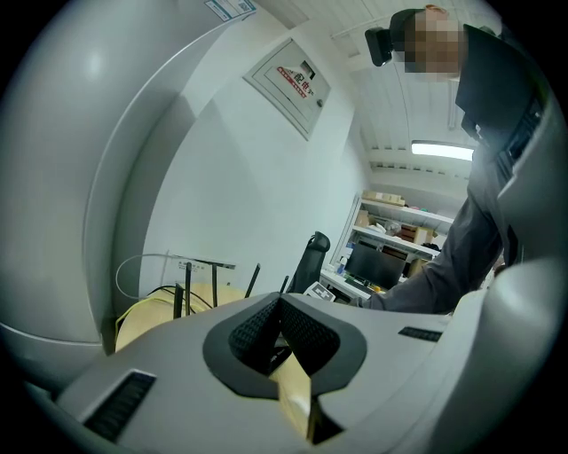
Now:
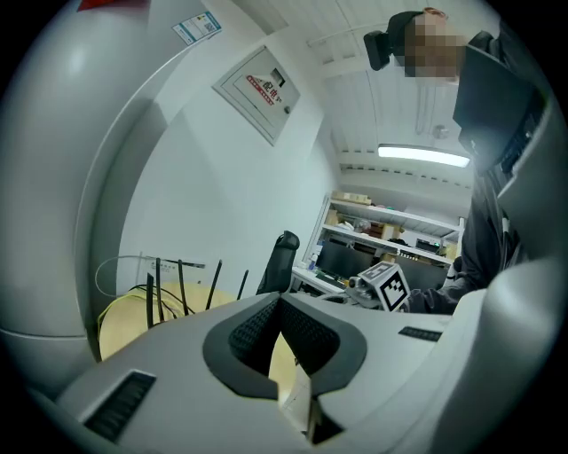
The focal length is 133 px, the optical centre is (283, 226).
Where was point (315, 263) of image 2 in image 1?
[344, 267]
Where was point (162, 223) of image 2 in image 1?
[192, 220]
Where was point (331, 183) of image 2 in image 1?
[362, 181]
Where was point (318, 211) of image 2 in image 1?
[348, 211]
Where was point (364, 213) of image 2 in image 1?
[396, 214]
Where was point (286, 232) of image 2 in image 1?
[317, 233]
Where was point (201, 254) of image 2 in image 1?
[232, 255]
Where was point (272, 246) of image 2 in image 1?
[303, 249]
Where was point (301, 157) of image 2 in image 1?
[334, 153]
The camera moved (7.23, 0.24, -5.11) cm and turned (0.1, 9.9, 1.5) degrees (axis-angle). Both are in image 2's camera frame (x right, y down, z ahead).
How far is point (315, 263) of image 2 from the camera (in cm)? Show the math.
Same point in image 1: (344, 267)
Lens distortion: small
With the camera's turn undone = (344, 267) rotated by (-0.1, -9.9, -1.5) degrees = (319, 264)
Parallax in x = 319 - 315 = 4 px, too small to triangulate
Depth by eye: about 175.0 cm
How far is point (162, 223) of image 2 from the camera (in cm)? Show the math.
Same point in image 1: (192, 220)
Lens distortion: too large to triangulate
Depth by eye: about 44.7 cm
